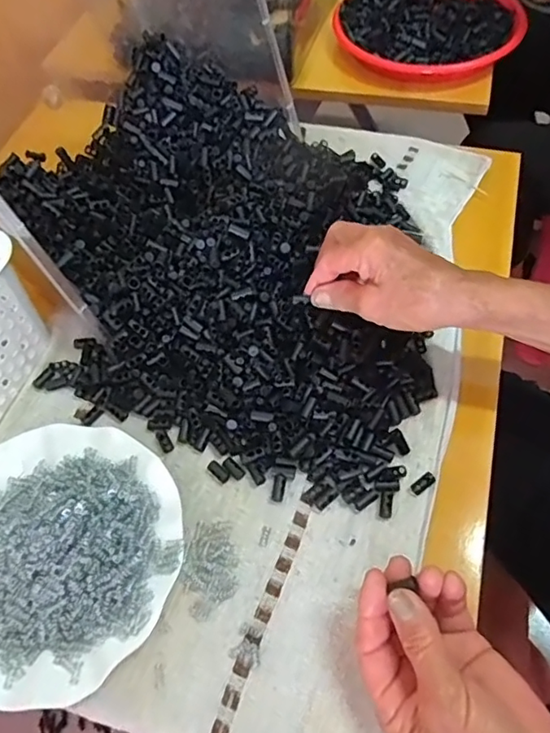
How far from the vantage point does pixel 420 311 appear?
1.243 feet

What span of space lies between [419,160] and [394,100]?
12.3cm

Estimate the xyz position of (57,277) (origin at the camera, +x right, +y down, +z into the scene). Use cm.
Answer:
(-15.6, -6.5, 40.9)

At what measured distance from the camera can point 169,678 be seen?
1.183 ft

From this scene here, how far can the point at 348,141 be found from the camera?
0.62 m

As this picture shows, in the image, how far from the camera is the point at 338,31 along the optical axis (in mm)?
692

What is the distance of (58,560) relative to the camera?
373 mm

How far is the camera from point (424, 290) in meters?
0.37

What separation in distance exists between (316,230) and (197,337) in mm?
146

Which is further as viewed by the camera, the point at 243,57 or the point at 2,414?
the point at 243,57

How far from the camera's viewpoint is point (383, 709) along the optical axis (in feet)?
1.03

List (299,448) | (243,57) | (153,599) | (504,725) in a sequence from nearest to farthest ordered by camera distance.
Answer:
1. (504,725)
2. (153,599)
3. (299,448)
4. (243,57)

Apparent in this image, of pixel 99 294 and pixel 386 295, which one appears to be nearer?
pixel 386 295

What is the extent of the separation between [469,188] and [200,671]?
498mm

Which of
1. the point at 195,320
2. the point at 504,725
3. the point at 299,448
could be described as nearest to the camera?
the point at 504,725

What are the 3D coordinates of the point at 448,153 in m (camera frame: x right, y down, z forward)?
(0.191, -0.234, 0.593)

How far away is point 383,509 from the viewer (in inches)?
15.95

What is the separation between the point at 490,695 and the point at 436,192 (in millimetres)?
454

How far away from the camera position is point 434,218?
54.7 centimetres

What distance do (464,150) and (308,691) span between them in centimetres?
53.4

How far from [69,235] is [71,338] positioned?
91 mm

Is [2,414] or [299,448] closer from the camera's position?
[299,448]

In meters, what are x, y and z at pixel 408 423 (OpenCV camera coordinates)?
(0.107, 0.045, 0.439)
